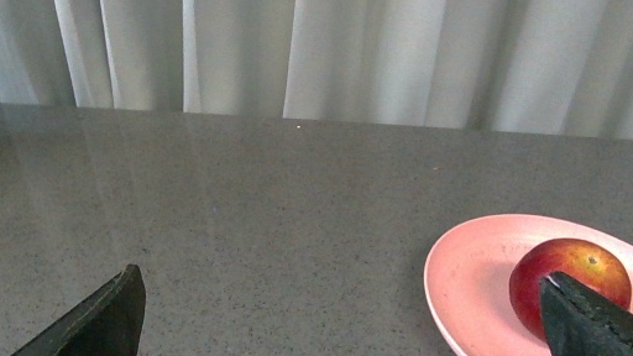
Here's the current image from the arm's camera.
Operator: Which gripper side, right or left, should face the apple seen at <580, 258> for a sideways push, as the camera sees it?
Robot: Right
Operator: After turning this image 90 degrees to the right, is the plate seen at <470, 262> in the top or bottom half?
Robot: Bottom
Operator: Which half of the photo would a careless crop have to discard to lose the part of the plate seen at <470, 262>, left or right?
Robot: Right
